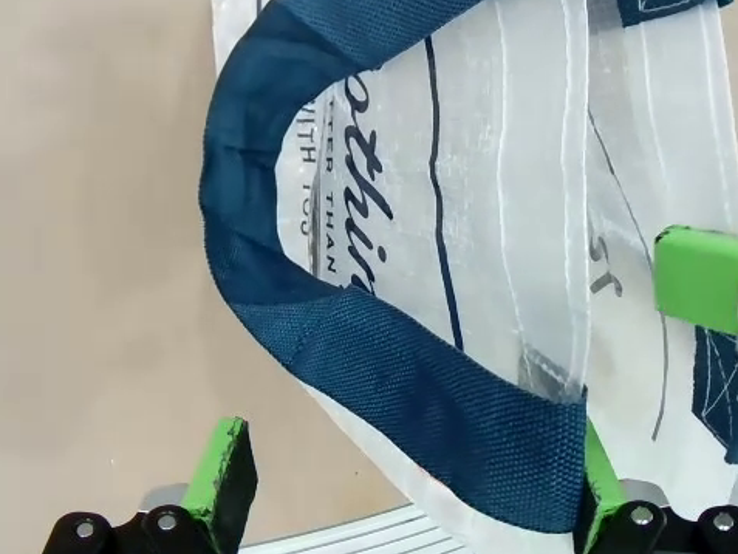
[request] Is the point at x=180, y=265 more remote from the camera than the point at x=212, y=486?
[reply] yes
[request] How far away from the viewer does the point at x=283, y=384 sit? (Unit: inches)
[reply] 16.5 in
[request] What's the depth to the point at x=36, y=435? (Unit: inches)
[reply] 14.3 in
